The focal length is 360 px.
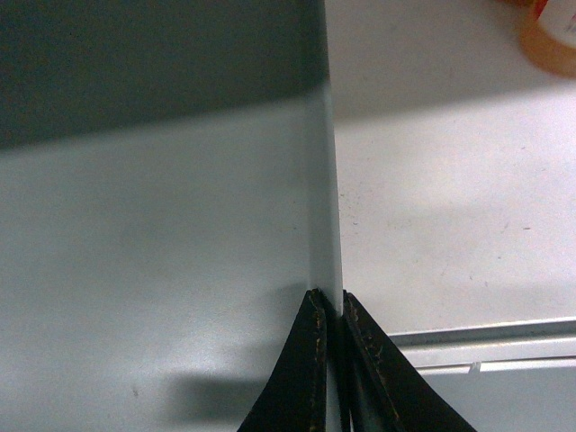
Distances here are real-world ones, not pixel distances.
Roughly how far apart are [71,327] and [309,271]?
0.258 feet

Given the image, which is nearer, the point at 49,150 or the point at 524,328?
the point at 49,150

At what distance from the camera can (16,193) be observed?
12.4cm

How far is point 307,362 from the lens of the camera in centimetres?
7.2

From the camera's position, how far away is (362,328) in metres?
0.08

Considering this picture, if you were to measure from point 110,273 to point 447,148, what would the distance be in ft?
0.63

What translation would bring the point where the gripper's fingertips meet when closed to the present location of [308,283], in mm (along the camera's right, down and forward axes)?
(-5, -5, 3)

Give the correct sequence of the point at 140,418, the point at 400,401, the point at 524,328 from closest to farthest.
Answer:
the point at 400,401 → the point at 140,418 → the point at 524,328

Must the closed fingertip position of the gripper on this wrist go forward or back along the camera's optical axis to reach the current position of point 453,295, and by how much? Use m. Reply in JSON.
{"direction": "forward", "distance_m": 0.086}

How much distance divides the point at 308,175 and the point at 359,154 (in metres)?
0.13

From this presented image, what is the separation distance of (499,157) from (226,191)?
17.2 cm

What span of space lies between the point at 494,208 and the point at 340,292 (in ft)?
0.49

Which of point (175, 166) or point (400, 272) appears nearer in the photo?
point (175, 166)

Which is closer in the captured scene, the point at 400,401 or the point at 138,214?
the point at 400,401

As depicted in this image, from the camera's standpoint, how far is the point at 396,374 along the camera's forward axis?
6.9 centimetres

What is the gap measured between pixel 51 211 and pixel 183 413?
0.08 metres

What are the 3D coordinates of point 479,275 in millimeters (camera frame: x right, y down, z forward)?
(97, 27, 189)

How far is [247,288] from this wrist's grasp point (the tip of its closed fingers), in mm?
25

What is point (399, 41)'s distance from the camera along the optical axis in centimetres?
25.1

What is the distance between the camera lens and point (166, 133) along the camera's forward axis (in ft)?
0.40

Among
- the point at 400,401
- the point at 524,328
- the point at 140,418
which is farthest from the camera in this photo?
the point at 524,328

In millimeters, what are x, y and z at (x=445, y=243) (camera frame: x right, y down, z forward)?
(82, 11, 197)

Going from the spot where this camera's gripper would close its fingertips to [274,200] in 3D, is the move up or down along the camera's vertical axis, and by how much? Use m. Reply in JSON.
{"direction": "up", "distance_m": 0.030}

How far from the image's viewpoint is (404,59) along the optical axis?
245 millimetres

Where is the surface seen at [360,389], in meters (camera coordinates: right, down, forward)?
(0.014, 0.035, 0.076)

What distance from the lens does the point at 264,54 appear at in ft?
0.39

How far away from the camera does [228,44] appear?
12.3 centimetres
